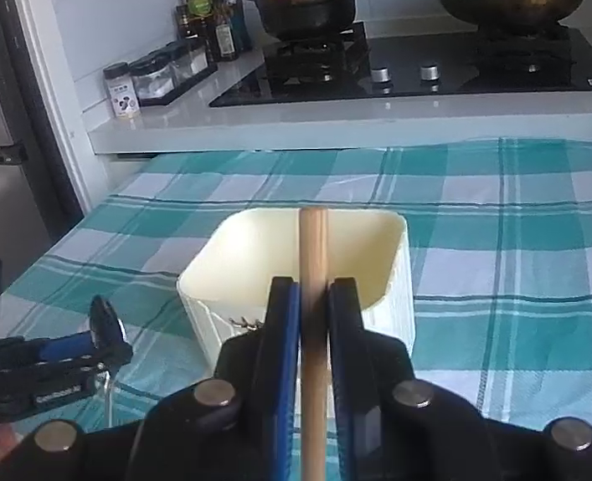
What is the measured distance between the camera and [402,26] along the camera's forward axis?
1.202 metres

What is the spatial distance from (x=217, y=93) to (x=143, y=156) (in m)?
0.206

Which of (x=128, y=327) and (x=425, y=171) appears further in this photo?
(x=425, y=171)

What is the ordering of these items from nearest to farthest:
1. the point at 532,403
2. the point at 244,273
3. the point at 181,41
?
the point at 532,403
the point at 244,273
the point at 181,41

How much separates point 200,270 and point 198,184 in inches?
16.59

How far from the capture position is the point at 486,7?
0.780 meters

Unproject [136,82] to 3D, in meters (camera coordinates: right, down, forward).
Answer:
(-0.341, -0.326, 1.018)

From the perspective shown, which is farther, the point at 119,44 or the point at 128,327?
the point at 119,44

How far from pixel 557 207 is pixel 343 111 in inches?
15.32

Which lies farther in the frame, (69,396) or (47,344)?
(47,344)

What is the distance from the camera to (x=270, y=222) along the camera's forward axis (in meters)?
0.465

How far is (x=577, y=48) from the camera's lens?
2.875 ft

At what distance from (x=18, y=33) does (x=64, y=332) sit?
626mm

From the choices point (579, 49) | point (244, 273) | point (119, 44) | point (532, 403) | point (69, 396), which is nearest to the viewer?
point (69, 396)

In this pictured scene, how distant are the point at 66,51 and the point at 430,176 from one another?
28.98 inches

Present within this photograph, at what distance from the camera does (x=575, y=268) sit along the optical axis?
1.586 feet

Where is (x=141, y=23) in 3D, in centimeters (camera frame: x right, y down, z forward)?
(-37.6, -51.0, 111.5)

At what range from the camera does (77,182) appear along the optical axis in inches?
39.22

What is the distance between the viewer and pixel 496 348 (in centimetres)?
42.8

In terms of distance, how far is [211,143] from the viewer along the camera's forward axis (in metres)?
0.901

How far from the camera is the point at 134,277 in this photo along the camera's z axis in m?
0.634

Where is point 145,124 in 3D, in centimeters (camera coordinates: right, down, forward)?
(-29.9, -22.3, 96.8)

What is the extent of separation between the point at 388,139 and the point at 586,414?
540 millimetres
